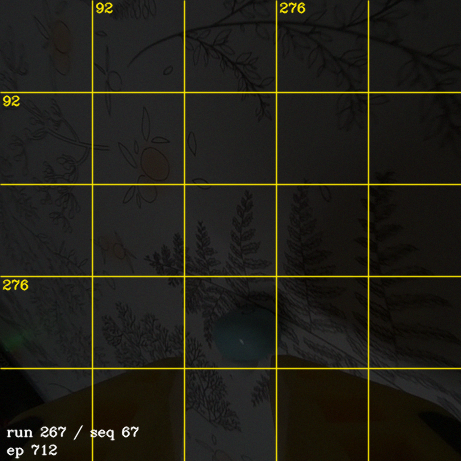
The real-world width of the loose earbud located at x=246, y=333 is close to 2.0 cm.
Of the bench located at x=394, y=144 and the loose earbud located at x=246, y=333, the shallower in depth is the bench.
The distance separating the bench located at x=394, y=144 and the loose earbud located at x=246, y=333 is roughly 6.3 cm.
